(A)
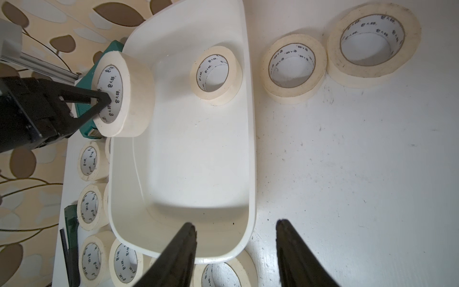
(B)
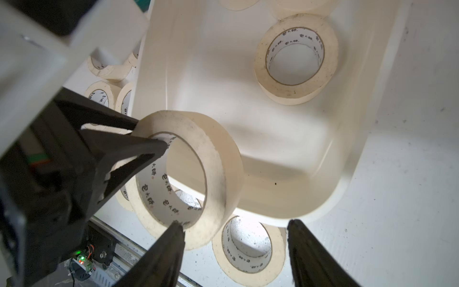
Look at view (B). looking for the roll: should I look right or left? Right
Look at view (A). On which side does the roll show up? Right
